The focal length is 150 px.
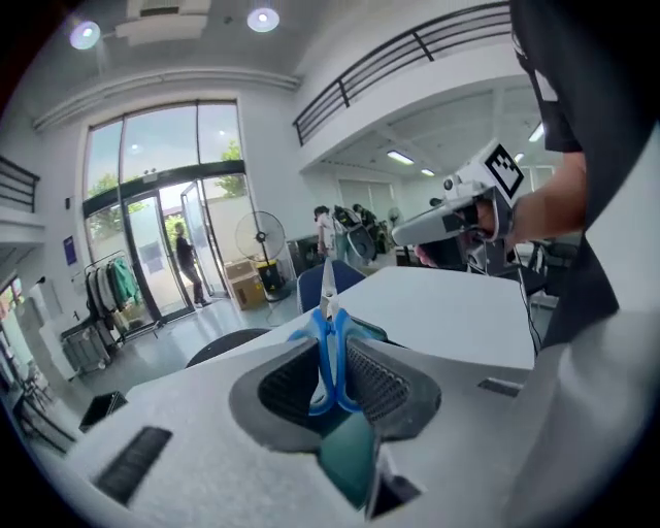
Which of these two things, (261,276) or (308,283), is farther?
(261,276)

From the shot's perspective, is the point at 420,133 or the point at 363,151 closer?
the point at 420,133

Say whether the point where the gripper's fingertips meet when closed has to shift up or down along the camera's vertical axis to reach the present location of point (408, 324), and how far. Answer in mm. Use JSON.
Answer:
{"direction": "down", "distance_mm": 110}

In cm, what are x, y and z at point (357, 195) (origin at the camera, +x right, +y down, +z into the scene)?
(90.3, -222.5, 487.7)

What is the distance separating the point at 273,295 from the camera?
8.942 ft

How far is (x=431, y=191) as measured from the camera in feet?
15.944

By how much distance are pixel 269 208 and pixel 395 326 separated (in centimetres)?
339.6

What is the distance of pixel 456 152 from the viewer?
3.230 m

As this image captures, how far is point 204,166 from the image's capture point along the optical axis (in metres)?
2.299

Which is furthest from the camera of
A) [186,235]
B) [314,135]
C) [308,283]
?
[314,135]

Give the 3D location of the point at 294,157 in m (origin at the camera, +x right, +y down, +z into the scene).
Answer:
(-0.869, -2.573, 3.327)

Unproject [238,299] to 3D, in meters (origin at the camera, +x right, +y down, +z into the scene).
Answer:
(-1.506, 0.615, 2.318)

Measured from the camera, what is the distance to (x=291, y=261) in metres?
3.038

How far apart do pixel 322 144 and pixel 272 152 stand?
1201 millimetres

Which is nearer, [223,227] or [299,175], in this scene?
[223,227]

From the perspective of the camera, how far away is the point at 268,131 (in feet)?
9.288

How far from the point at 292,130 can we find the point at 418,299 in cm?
455.5

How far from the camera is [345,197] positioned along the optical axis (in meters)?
4.585

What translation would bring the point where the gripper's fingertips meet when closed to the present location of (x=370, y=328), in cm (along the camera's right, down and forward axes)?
(7.1, 7.5, 17.4)

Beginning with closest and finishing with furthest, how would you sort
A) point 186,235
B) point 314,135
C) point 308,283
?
point 308,283
point 186,235
point 314,135

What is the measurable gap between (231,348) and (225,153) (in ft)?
12.594

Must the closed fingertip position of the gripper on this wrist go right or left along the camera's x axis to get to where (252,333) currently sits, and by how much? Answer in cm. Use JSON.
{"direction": "left", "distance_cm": 34.6}

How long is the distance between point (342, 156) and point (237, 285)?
3796 millimetres

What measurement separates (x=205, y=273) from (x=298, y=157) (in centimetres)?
335.3

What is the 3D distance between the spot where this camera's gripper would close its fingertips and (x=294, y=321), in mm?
432

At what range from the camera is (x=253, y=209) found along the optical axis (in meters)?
3.086

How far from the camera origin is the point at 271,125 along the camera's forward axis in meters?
2.832
